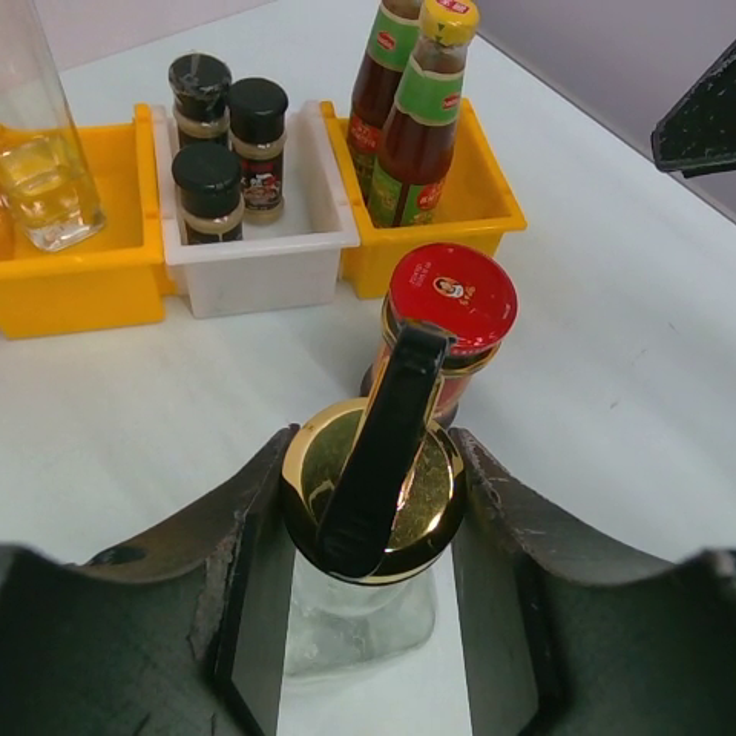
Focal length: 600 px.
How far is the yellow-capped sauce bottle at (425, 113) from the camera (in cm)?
37.8
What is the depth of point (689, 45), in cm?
59.7
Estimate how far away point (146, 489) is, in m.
0.360
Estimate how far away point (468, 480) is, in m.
0.113
